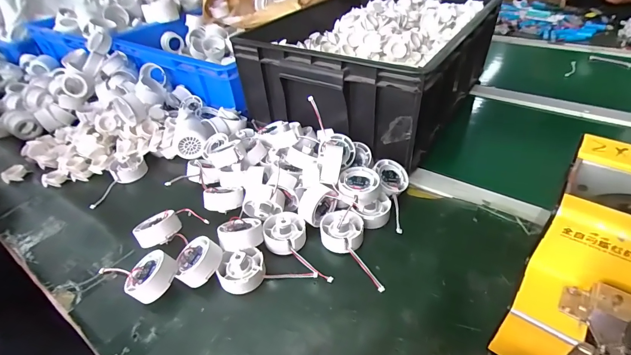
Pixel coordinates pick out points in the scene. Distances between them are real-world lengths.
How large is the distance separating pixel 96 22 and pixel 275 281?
80.6 centimetres

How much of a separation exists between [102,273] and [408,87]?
45.8 centimetres

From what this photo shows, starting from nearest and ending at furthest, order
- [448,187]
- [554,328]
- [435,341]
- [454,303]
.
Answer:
[554,328], [435,341], [454,303], [448,187]

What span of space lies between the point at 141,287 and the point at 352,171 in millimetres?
289

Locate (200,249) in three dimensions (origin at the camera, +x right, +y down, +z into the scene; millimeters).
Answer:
(-135, 85, 391)

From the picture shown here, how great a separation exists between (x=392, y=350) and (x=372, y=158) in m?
0.275

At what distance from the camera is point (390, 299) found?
1.192ft

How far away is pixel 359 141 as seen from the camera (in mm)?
520

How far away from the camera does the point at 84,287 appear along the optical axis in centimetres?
40.7

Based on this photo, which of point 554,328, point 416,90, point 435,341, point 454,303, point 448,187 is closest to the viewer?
point 554,328

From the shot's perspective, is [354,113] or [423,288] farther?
[354,113]

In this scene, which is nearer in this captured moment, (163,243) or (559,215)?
(559,215)

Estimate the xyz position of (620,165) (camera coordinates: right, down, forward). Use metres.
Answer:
(0.264, -0.011, 0.288)

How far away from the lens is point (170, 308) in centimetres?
37.2

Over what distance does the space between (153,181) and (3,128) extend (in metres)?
0.408

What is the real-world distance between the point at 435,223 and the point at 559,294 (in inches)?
7.08

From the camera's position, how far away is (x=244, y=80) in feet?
2.009

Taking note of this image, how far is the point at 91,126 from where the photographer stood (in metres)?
0.596

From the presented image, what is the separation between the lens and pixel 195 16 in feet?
2.859

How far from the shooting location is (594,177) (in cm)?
30.1

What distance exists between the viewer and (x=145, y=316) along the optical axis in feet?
1.204

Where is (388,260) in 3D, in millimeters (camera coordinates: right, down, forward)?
(90, 101, 406)

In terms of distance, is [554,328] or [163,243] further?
[163,243]
